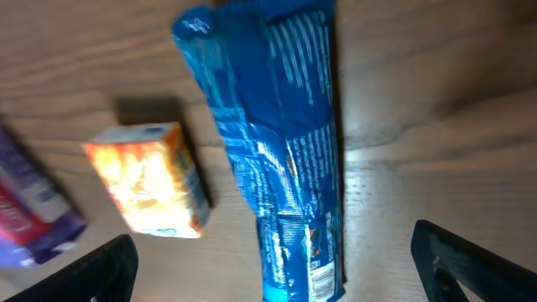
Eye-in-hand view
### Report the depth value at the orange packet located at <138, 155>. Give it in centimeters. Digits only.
14.7

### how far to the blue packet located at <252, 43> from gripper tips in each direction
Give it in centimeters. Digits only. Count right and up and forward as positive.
(-0.5, +6.6, +3.1)

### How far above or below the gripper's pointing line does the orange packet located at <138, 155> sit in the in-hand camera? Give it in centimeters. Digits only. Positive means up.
+0.7

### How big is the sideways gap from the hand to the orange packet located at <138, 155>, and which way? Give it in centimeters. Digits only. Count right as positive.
-6.9

